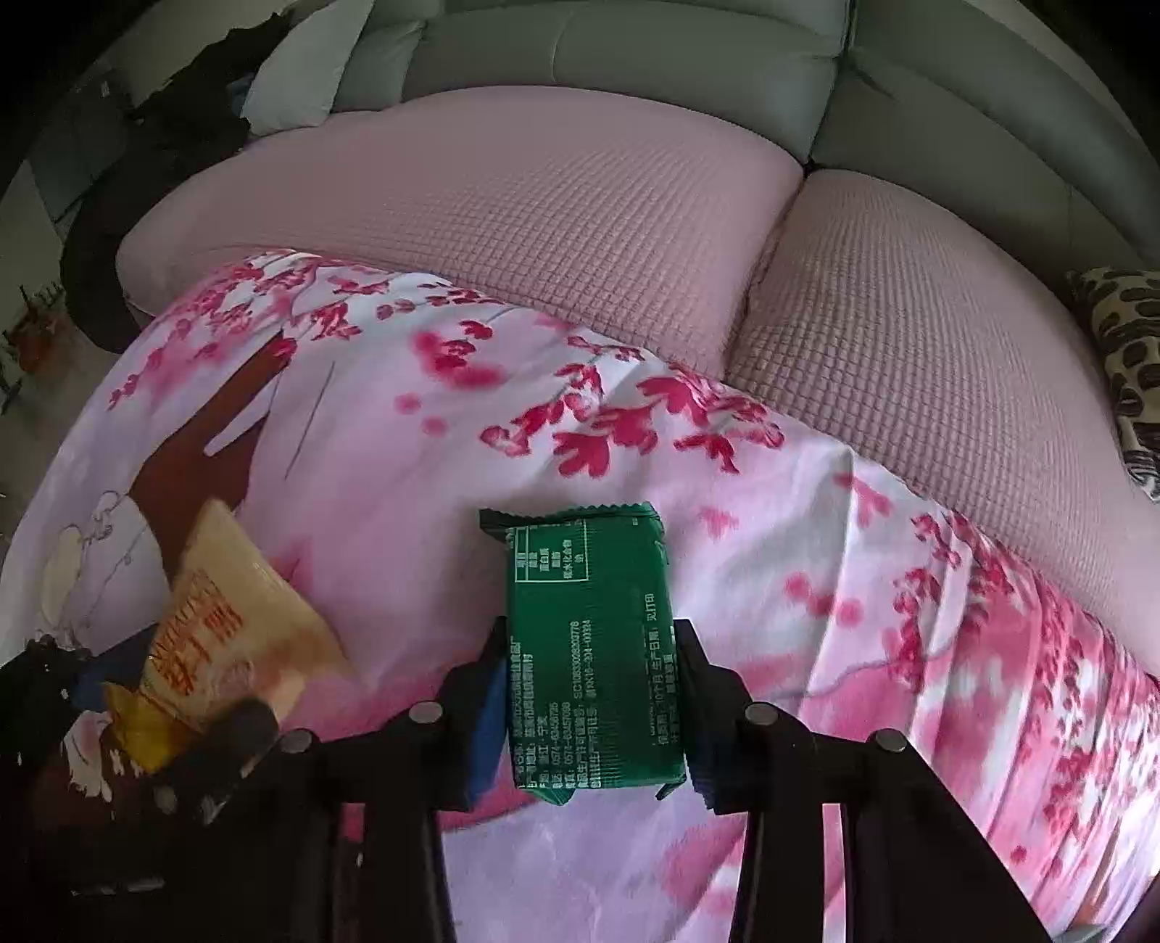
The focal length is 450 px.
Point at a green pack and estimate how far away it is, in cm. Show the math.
Location: (595, 653)
Opposite edges: (506, 660), (675, 641)
Size in the image = sqrt((675 - 506)^2 + (660 - 641)^2) = 170 px
Physical size: about 4.0 cm
Distance = focal length * physical size / size in the image = 450 * 4.0 / 170 = 10.6 cm
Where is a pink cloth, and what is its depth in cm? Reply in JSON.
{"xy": [798, 552], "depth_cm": 13.3}
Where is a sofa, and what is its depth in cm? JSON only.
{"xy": [508, 189], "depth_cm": 26.0}
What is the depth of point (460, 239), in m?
0.231
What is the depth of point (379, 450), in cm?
14.1
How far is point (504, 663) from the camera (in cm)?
10.0
